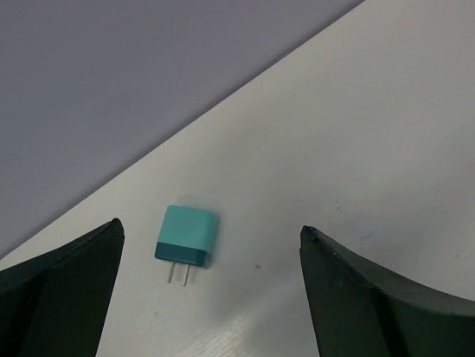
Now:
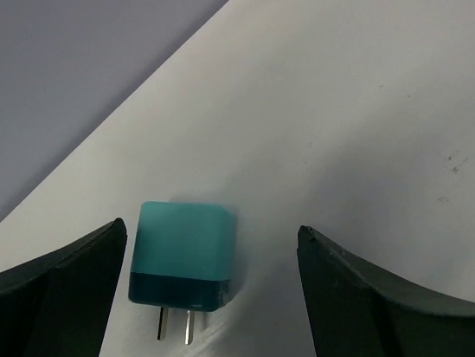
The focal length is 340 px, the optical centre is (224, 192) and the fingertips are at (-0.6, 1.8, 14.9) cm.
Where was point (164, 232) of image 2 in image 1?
[179, 221]
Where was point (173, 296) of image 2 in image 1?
[179, 256]
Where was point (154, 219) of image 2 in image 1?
[173, 214]
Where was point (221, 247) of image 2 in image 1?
[209, 233]
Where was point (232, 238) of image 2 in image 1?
[216, 230]
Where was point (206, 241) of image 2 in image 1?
[201, 228]
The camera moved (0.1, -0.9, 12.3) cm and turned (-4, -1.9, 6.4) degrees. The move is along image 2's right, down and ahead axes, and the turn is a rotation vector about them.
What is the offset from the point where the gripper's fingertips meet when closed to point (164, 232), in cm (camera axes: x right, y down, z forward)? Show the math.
Same point in image 1: (179, 221)
Lens distortion: small
Without the rotation = (179, 221) rotated by (4, 1.9, -6.4) degrees = (193, 201)
Parallax in y = 201 - 232 = -31 px
Pixels from centre = 201 - 192 = 9 px
Depth = (focal length * move down - pixels from centre * move ahead) / parallax = (340 * (-0.9) - 9 * 12.3) / (-31) = (-306 - 110.7) / (-31) = -416.7 / (-31) = 13.4 cm
Right of the camera = (x - centre x) * depth / focal length = (164 - 224) * 13.4 / 340 = -2.4 cm
Down from the camera = (y - centre y) * depth / focal length = (232 - 192) * 13.4 / 340 = 1.6 cm
Offset = (right, down, depth) - fingertips = (-2.4, 1.6, 13.4) - (-0.6, 1.8, 14.9) = (-1.8, -0.2, -1.5) cm
Would closing now pinch that exact spot? maybe
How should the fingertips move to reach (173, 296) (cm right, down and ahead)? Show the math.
Same point in image 1: (179, 256)
Lens distortion: small
Without the rotation = (179, 256) rotated by (4, 1.9, -6.4) degrees = (197, 235)
Parallax in y = 235 - 296 = -61 px
Pixels from centre = 235 - 192 = 43 px
Depth = (focal length * move down - pixels from centre * move ahead) / parallax = (340 * (-0.9) - 43 * 12.3) / (-61) = (-306 - 528.9) / (-61) = -834.9 / (-61) = 13.7 cm
Right of the camera = (x - centre x) * depth / focal length = (173 - 224) * 13.7 / 340 = -2.1 cm
Down from the camera = (y - centre y) * depth / focal length = (296 - 192) * 13.7 / 340 = 4.2 cm
Offset = (right, down, depth) - fingertips = (-2.1, 4.2, 13.7) - (-0.6, 1.8, 14.9) = (-1.5, 2.4, -1.2) cm
Would closing now pinch that exact spot? maybe
